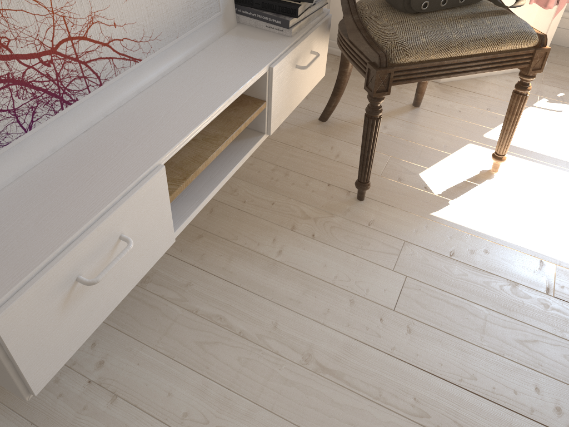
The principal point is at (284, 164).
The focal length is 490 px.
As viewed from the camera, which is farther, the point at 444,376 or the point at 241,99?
the point at 241,99

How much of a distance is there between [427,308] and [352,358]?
231 millimetres

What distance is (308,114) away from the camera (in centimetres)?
176

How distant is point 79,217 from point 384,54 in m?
0.78

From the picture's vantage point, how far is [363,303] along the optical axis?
1.15 metres

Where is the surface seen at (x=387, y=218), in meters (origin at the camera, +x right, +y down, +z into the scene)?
(0.29, 0.15, 1.37)

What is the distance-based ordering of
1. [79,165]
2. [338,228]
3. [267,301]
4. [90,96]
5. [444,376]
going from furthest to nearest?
[338,228] → [267,301] → [444,376] → [90,96] → [79,165]

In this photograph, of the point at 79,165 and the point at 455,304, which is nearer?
the point at 79,165

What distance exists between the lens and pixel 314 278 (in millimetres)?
1199

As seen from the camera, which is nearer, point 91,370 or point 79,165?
point 79,165

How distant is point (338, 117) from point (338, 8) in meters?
0.54

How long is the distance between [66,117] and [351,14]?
0.77 meters

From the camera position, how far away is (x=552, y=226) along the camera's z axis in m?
1.38

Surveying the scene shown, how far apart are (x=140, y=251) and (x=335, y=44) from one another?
1.49 meters

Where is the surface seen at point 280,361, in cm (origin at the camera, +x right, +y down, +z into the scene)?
(-1, 41, 103)

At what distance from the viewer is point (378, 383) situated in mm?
1003

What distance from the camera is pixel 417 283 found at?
1203mm

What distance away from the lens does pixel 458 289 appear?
1.20 m

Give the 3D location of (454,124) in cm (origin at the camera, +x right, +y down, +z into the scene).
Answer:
(61, -14, 175)

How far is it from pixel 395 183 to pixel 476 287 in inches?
15.6

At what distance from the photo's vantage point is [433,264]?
49.3 inches

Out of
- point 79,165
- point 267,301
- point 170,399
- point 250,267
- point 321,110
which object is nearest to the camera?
point 79,165

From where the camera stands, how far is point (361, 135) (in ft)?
5.48
